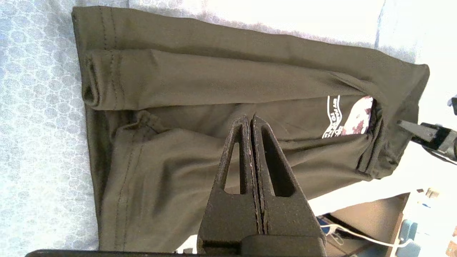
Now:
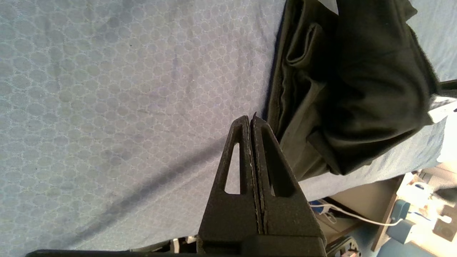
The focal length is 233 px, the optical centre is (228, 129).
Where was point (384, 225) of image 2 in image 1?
[393, 246]
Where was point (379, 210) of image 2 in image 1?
[387, 230]
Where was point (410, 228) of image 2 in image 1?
[420, 250]
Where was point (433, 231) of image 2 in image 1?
[446, 253]
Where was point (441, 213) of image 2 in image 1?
[453, 234]
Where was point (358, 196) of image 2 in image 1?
[364, 216]
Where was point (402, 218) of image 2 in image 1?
[411, 239]
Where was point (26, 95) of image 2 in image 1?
[66, 118]
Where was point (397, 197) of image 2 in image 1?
[404, 217]
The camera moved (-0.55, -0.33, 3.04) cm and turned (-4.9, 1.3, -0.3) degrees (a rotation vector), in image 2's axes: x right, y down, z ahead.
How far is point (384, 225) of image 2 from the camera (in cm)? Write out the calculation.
Match in image 1: (393, 246)
Lens distortion: small
Corrected for the turn = (393, 246) rotated by (4.9, -1.3, 0.3) degrees = (379, 221)
Parallax in x = 379 - 384 = -5 px, too small to triangulate
Depth: about 108.5 cm
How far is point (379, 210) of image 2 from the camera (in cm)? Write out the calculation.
Match in image 1: (387, 230)
Lens distortion: small
Corrected for the turn = (387, 230) rotated by (4.9, -1.3, 0.3) degrees = (374, 207)
Parallax in x = 374 - 379 = -5 px, too small to triangulate
Depth: about 108.4 cm
